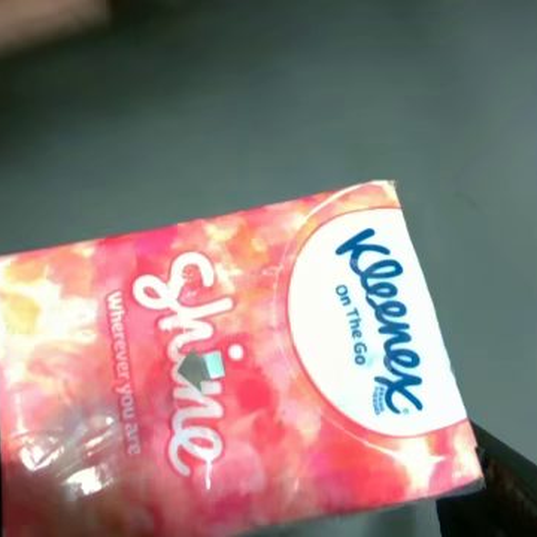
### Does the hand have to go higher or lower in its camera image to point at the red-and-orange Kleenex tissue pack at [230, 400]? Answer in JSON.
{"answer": "up"}

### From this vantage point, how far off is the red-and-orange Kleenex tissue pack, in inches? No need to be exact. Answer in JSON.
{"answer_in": 3}

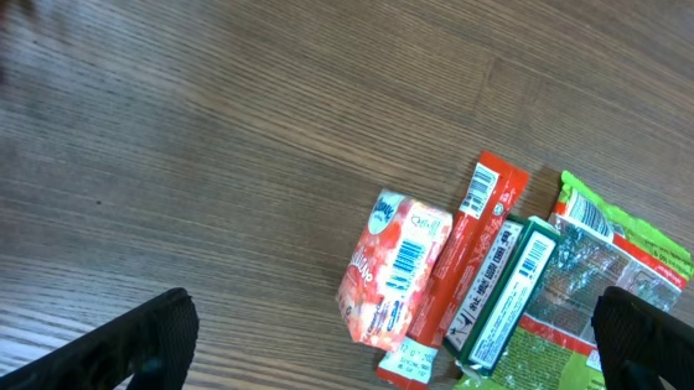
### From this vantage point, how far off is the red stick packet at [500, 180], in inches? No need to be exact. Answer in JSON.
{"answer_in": 10}

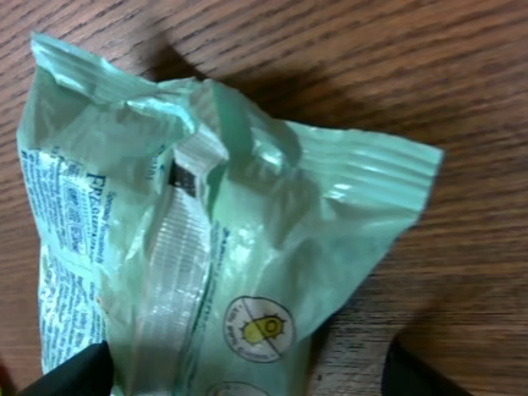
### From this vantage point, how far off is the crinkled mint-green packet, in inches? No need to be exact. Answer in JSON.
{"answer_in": 3}

